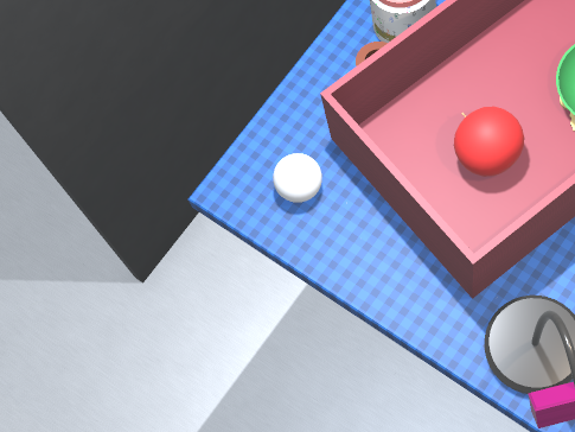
How far is the ball at <296, 177> from where the picture was taken?
Answer:
1.37 m
What's the length of the vector from the ball at <296, 177> to point <251, 216>?
Answer:
0.08 m
how far away is point <505, 166> from the camera in this shot
Answer:
1.35 m
